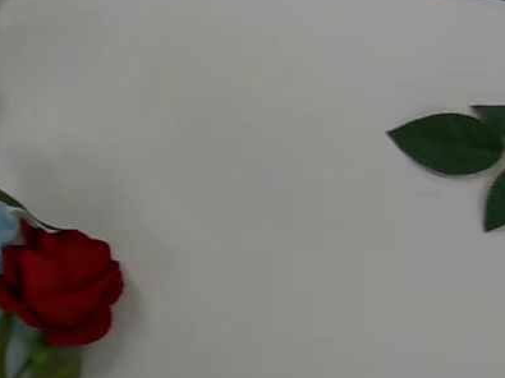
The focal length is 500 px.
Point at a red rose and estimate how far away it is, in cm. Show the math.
Pixel: (70, 289)
Endpoints: (2, 266), (111, 303)
Apparent span = √((111 − 2)² + (303 − 266)²) = 115 px
Real span ≈ 7.8 cm
Distance = focal length × real span ÷ apparent span = 500 × 7.8 ÷ 115 = 33.9 cm
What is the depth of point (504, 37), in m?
0.367
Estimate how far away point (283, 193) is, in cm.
37.5
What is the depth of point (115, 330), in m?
0.376
